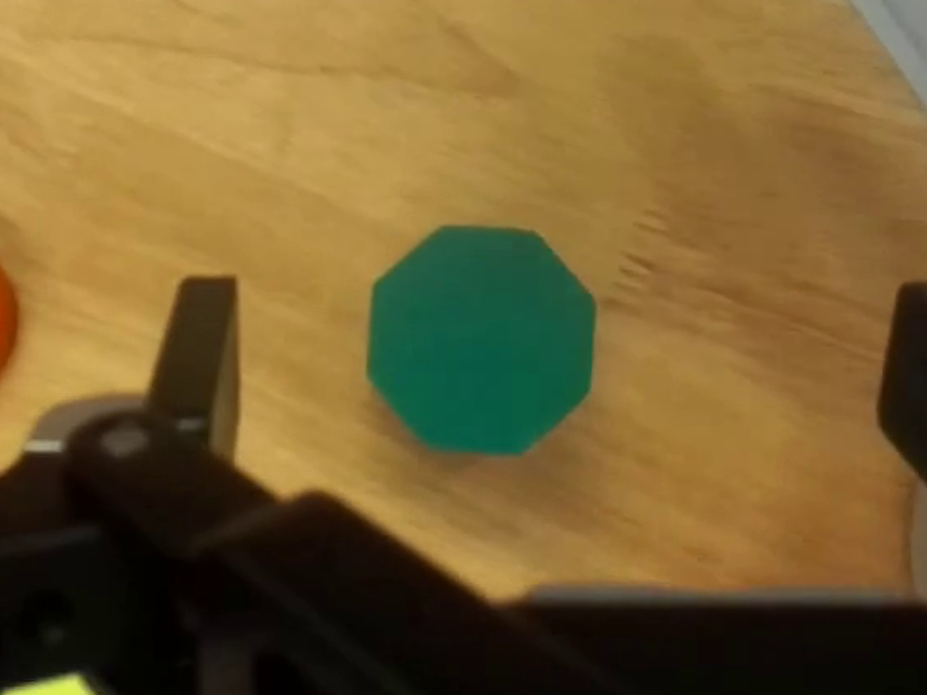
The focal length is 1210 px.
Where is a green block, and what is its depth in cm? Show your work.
Pixel: (484, 312)
Opposite edges: (473, 453), (489, 227)
Apparent span = sqrt((489 - 473)^2 + (453 - 227)^2) = 227 px
Physical span ≈ 3.7 cm
Distance = focal length * physical span / apparent span = 1210 * 3.7 / 227 = 19.7 cm
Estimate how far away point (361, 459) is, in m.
0.236
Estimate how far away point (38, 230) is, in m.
0.246
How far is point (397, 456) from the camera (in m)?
0.236
